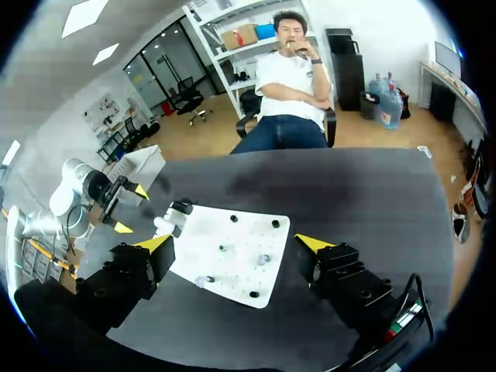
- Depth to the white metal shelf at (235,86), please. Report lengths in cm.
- 167.0 cm
